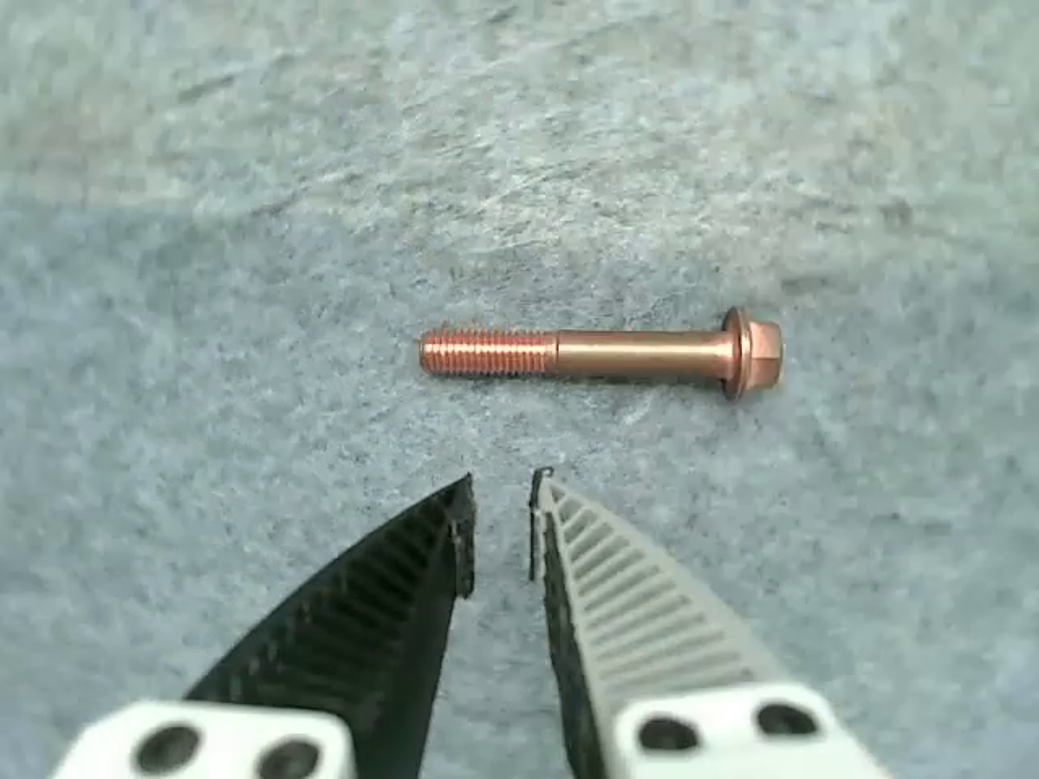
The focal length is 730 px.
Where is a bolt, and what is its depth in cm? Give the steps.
Location: (599, 352)
Edge pixels: (419, 352), (781, 352)
Span in the image = 781 - 419 = 362 px
True span ≈ 7.6 cm
Distance from the camera = focal length × true span / span in the image = 730 × 7.6 / 362 = 15.3 cm
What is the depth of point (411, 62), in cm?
14.8
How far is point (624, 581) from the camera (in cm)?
9.7
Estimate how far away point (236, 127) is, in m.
0.15
